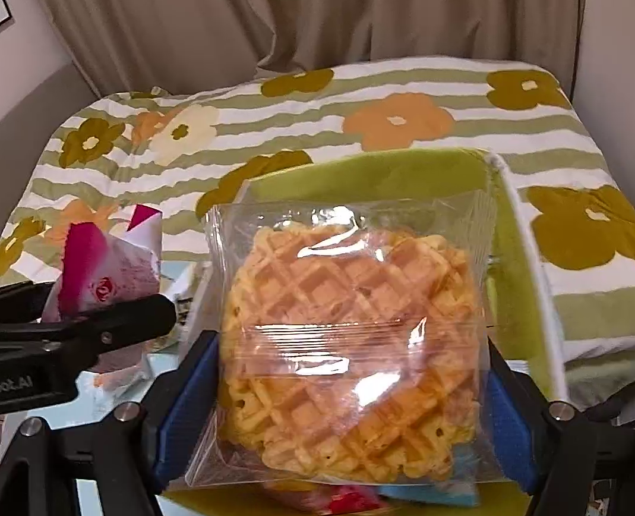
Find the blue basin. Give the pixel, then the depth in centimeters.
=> This image doesn't seem to have a blue basin in it.
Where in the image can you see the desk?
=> I'd need a view that shows the desk, and this one doesn't.
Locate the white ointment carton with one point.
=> I'd need a view that shows the white ointment carton, and this one doesn't.
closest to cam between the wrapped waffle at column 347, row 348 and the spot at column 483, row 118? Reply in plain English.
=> Between the wrapped waffle at column 347, row 348 and the spot at column 483, row 118, the lens is nearest to the wrapped waffle at column 347, row 348.
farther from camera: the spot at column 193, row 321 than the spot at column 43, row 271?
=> no
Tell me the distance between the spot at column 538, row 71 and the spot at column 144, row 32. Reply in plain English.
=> In the real scene, the spot at column 538, row 71 and the spot at column 144, row 32 are separated by 163.7 centimetres, point to point.
